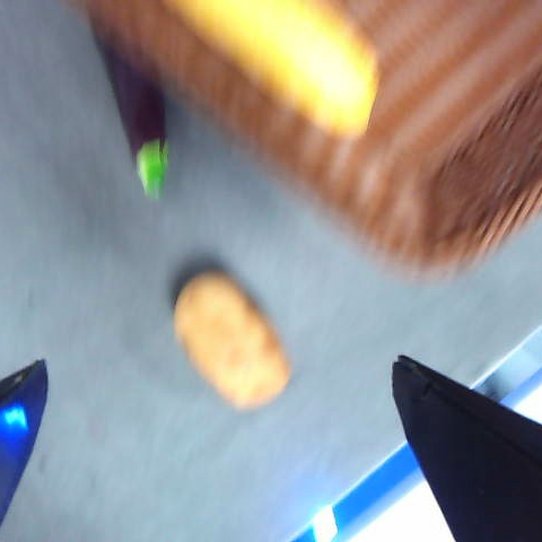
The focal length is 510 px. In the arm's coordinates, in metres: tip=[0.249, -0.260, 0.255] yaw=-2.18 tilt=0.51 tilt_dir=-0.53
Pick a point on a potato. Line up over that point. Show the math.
Potato: pixel (230, 356)
Spot straight below the gripper: (236, 361)
Gap right in the picture ≈ -0.004 m
Gap up in the picture ≈ 0.004 m
Picture right, in the arm's axes = (cos(yaw), sin(yaw)) = (cos(-2.18), sin(-2.18)) = (-0.572, -0.820)
Picture up, in the arm's axes = (-sin(yaw), cos(yaw)) = (0.820, -0.572)
Move = gap right × picture right + gap up × picture up = -0.004 × (-0.572, -0.820) + 0.004 × (0.820, -0.572) = (0.006, 0.001) m
Target = tip + move = (0.249, -0.260) + (0.006, 0.001) = (0.255, -0.259) m
Distance to move = √(0.006² + 0.001²) = 0.006 m
Lined up already (within 0.02 m)? 0.006 < 0.02, so yes
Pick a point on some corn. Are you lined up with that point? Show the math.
Corn: pixel (287, 51)
Spot straight below the gripper: (236, 361)
Gap right in the picture ≈ 0.025 m
Gap up in the picture ≈ 0.135 m
Picture right, in the arm's axes = (cos(yaw), sin(yaw)) = (cos(-2.18), sin(-2.18)) = (-0.572, -0.820)
Picture up, in the arm's axes = (-sin(yaw), cos(yaw)) = (0.820, -0.572)
Move = gap right × picture right + gap up × picture up = 0.025 × (-0.572, -0.820) + 0.135 × (0.820, -0.572) = (0.096, -0.098) m
Target = tip + move = (0.249, -0.260) + (0.096, -0.098) = (0.345, -0.358) m
Distance to move = √(0.096² + (-0.098)²) = 0.137 m
Lined up (within 0.02 m)? 0.137 ≥ 0.02, so no
